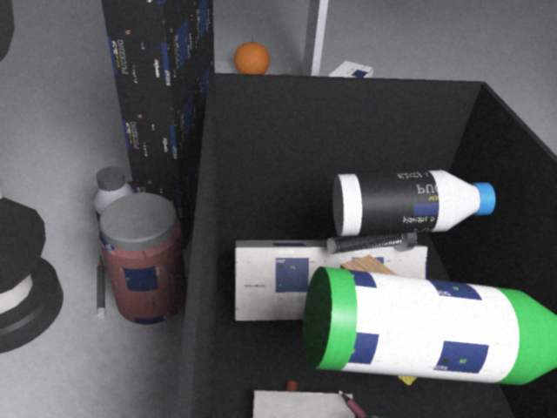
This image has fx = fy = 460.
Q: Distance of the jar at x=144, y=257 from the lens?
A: 42.0 cm
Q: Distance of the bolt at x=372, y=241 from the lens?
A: 43.0 cm
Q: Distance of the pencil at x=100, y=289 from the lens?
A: 51.2 cm
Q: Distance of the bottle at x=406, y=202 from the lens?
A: 39.3 cm
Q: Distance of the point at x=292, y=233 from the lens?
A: 61.1 cm
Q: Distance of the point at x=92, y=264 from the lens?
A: 55.1 cm
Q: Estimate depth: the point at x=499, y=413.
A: 43.8 cm
